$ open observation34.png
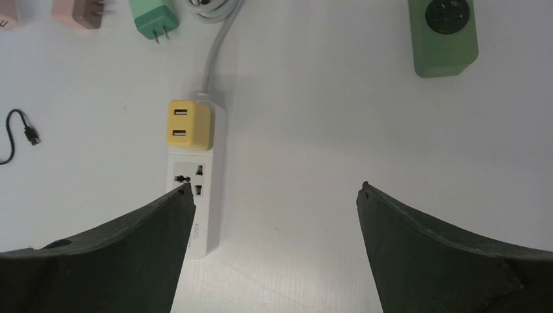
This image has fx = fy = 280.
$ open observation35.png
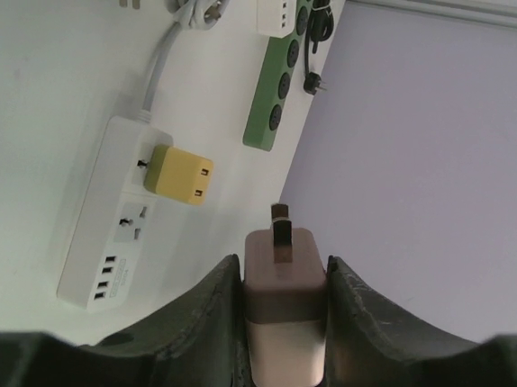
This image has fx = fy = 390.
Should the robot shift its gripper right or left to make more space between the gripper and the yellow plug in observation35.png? right
